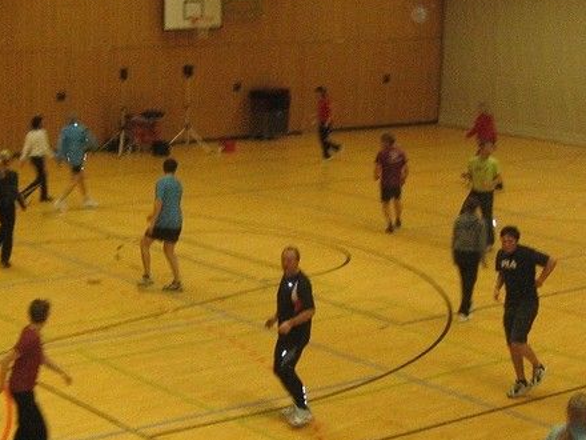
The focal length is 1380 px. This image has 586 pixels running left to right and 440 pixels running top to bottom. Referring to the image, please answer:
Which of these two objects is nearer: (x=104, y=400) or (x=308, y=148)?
(x=104, y=400)

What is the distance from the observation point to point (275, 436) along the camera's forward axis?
12.5 metres

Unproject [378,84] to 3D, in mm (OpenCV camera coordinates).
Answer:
(2204, -3491, 35820)

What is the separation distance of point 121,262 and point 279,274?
7.38 feet

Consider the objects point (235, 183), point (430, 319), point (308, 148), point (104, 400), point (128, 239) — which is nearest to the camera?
point (104, 400)

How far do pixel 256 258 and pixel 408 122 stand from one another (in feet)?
57.7

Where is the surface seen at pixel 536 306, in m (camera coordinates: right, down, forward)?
(2.33, 0.83, 13.55)

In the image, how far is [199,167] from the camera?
2850cm

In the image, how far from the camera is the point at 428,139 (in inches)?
1348

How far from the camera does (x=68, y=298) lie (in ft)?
56.4

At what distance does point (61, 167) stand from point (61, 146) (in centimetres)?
629

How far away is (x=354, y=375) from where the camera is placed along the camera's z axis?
1446 cm

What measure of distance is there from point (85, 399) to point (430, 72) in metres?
25.0

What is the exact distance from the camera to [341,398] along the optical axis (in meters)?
13.7

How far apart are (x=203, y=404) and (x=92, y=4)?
18157 mm

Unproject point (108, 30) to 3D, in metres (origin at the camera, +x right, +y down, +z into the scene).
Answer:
(-4.07, -4.19, 30.20)

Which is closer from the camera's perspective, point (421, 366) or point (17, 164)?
point (421, 366)

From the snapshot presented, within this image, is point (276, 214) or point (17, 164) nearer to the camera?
point (276, 214)

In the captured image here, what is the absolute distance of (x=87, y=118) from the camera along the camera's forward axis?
30.1 m

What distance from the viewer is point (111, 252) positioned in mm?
19898

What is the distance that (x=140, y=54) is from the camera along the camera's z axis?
1213 inches

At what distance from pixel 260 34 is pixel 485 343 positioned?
18281 mm

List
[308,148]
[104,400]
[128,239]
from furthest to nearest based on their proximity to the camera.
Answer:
1. [308,148]
2. [128,239]
3. [104,400]
